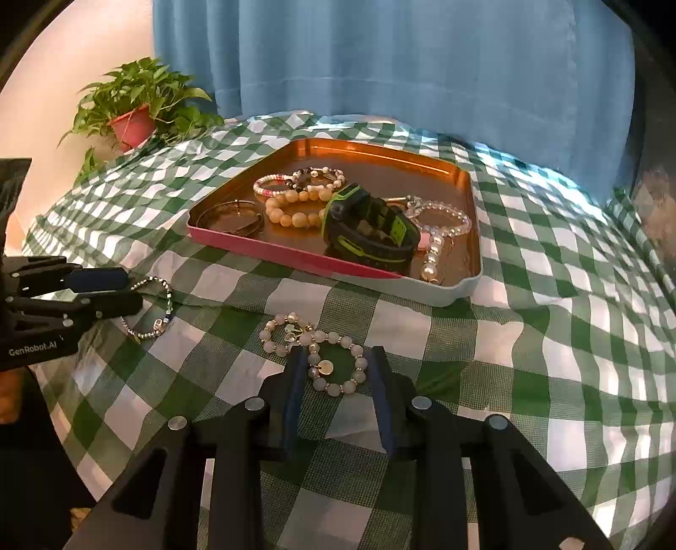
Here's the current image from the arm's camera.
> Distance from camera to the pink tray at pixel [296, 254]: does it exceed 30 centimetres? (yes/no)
No.
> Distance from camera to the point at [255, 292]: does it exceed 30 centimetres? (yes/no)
No.
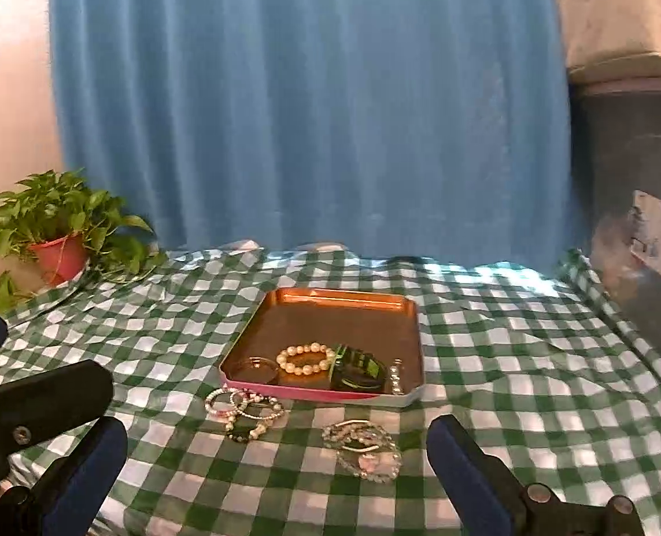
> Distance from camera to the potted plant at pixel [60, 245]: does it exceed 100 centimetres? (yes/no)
No.
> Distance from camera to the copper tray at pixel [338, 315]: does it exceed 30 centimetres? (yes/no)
Yes.
